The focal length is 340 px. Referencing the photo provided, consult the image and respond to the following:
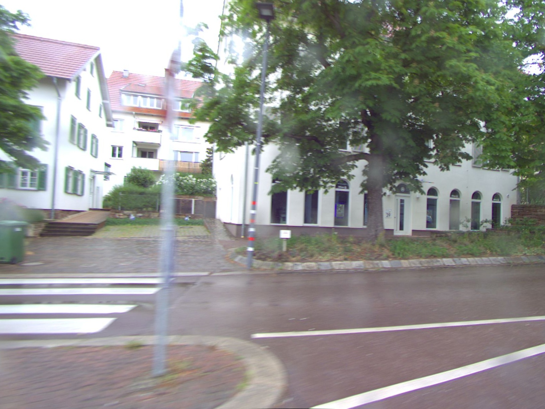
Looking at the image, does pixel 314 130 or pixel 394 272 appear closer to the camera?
pixel 394 272

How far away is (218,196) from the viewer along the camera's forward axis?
70.9 ft

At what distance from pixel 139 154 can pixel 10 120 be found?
25.9 m

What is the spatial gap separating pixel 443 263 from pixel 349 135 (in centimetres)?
474

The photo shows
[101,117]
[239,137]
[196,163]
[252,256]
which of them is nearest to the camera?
[252,256]

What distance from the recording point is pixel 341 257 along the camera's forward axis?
883 cm

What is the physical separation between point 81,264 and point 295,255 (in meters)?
5.43

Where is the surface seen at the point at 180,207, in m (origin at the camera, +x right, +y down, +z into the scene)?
(-5.96, 0.16, 22.24)

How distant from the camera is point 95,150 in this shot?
2433 centimetres

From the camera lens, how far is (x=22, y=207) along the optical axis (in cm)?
1556

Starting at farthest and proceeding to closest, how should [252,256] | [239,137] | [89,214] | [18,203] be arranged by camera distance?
[89,214] → [18,203] → [239,137] → [252,256]

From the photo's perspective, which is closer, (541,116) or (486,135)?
(486,135)

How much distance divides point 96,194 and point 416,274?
22570 millimetres

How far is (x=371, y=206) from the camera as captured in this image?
11250 millimetres

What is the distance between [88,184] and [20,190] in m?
6.13

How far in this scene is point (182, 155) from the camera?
40.7 metres

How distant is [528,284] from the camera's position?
6.24 meters

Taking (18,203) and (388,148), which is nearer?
(388,148)

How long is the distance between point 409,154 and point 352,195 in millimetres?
5862

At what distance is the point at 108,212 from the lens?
19.7 metres

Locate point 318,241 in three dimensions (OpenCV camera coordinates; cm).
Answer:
(135, 104, 975)

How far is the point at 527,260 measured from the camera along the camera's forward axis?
9228 mm

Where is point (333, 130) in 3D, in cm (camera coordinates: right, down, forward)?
(199, -230, 1072)
